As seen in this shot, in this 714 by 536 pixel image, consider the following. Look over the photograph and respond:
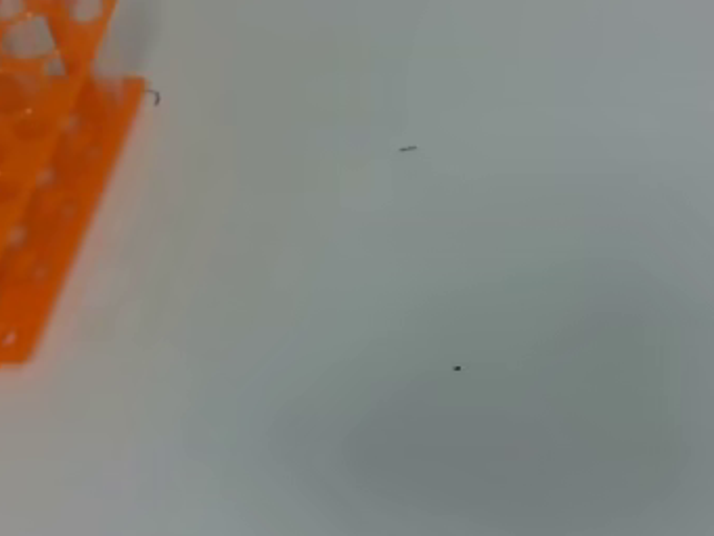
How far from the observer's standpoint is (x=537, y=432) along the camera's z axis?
0.45 m

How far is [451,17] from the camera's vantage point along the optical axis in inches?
24.34

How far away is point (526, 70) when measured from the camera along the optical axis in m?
0.59

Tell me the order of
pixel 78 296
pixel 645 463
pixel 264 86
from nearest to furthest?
pixel 645 463
pixel 78 296
pixel 264 86

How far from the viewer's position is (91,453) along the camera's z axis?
1.521 feet

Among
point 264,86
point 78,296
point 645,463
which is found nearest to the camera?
point 645,463

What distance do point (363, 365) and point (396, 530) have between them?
0.241 ft

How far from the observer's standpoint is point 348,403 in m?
0.47

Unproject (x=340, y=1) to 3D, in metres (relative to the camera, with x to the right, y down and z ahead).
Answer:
(-0.008, -0.134, 0.637)

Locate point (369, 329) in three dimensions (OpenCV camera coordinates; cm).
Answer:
(0.5, 2.4, 49.0)

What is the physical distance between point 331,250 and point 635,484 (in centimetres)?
16.1

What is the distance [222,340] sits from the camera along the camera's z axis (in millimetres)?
494

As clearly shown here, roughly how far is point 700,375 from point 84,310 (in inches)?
9.53

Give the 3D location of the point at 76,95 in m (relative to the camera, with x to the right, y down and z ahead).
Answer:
(-0.117, -0.072, 0.531)

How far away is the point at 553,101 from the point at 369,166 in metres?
0.09

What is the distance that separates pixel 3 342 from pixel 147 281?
0.06 metres

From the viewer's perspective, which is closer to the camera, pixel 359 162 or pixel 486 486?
pixel 486 486

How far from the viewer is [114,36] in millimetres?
627

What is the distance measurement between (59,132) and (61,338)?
0.08 meters

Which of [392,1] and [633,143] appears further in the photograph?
[392,1]

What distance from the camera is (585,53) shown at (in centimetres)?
59.0

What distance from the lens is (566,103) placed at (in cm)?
56.7

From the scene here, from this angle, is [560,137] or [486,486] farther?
[560,137]
